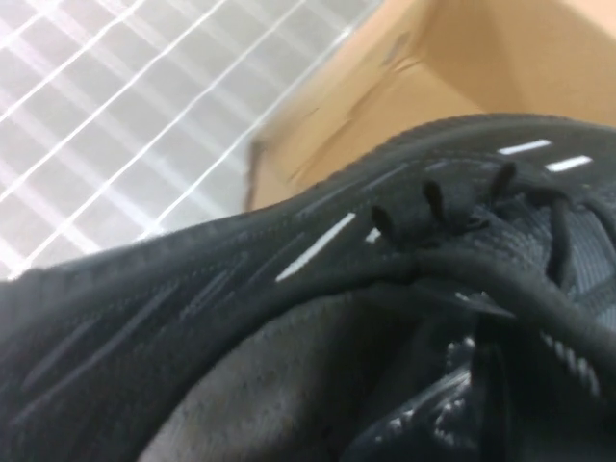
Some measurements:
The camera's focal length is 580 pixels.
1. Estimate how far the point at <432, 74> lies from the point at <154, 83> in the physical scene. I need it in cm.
My estimate is 22.9 cm.
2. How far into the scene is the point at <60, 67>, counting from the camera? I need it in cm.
The point at <60, 67> sits about 47.4 cm away.
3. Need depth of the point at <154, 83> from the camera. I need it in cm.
It's about 47.8 cm away.
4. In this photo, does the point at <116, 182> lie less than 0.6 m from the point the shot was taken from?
yep
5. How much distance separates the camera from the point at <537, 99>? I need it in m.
About 0.432 m.
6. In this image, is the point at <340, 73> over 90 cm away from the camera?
nope
